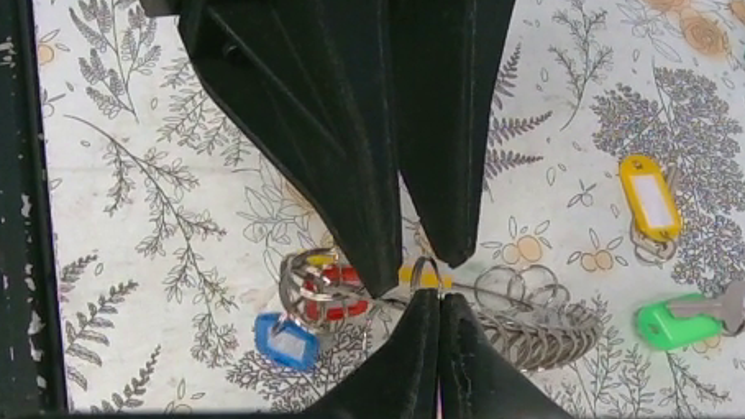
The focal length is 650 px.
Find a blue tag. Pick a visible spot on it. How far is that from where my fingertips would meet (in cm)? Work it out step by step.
Where the fingertips would meet: pixel (441, 309), depth: about 14.9 cm
Blue tag: pixel (283, 340), depth: about 25.4 cm
Forward = object depth - fingertip depth = 25.4 - 14.9 = 10.5 cm
Right of the fingertips: about -6.3 cm
Down from the fingertips: about 2.5 cm
Straight-line distance = sqrt(forward^2 + right^2 + down^2) = sqrt(10.5^2 + (-6.3)^2 + 2.5^2) = 12.5 cm
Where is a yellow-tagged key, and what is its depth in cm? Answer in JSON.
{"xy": [650, 202], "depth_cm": 31.3}
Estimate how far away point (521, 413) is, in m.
0.081
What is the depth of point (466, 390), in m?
0.090
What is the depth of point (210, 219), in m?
0.270
